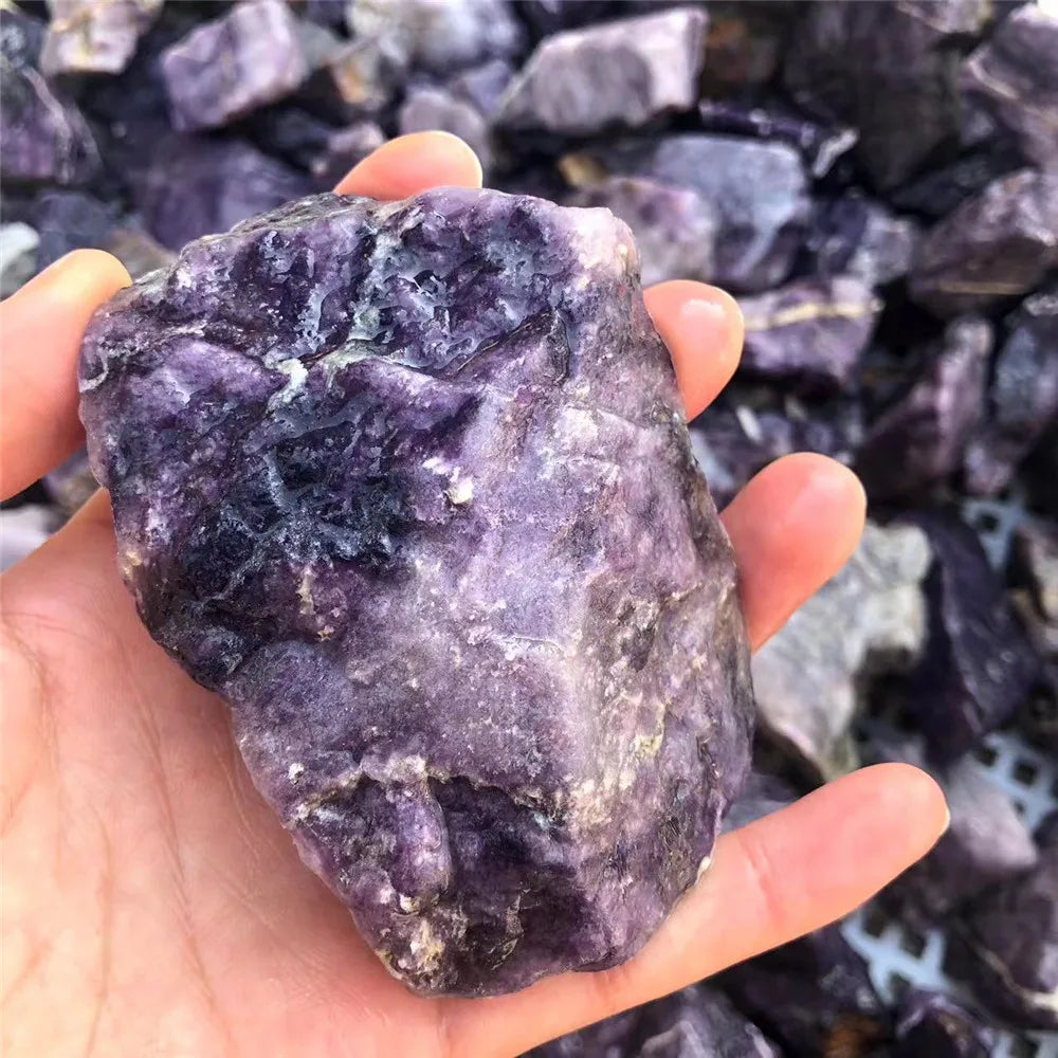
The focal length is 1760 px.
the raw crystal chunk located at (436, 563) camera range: 8.0 in
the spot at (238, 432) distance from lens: 8.3 in
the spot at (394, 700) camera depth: 8.1 in
